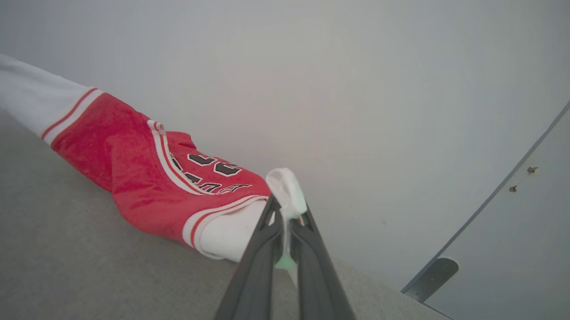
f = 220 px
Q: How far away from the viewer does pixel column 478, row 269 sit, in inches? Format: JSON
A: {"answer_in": 16.2}
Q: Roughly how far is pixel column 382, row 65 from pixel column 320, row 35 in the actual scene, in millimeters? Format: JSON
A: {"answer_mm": 96}
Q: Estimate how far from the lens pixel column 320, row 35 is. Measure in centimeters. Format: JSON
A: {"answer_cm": 31.0}
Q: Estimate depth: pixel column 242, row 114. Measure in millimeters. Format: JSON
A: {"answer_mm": 438}
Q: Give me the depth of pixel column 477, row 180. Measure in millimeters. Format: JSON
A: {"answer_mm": 301}
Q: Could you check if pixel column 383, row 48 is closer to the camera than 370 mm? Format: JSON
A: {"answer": true}
